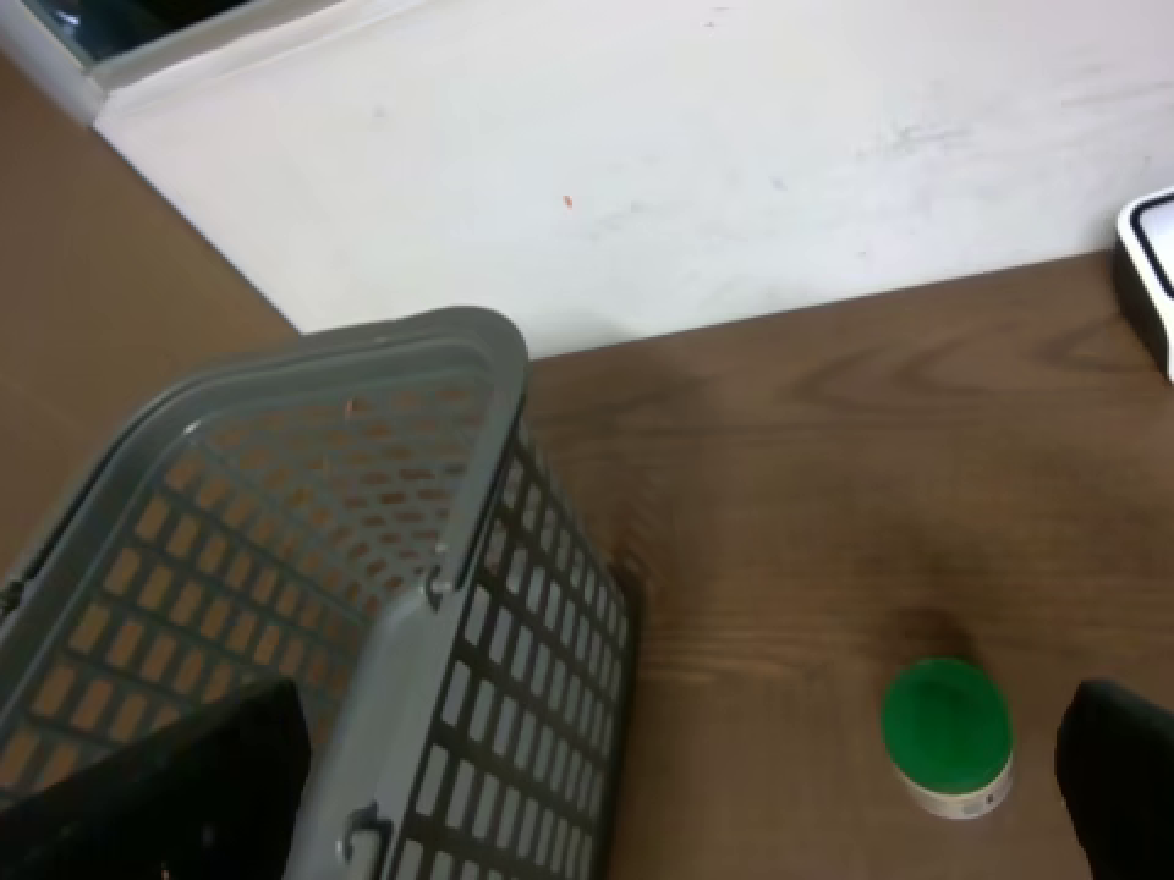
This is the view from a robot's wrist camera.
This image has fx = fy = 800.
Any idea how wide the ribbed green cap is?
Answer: 0.062 m
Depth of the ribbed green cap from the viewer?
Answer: 0.415 m
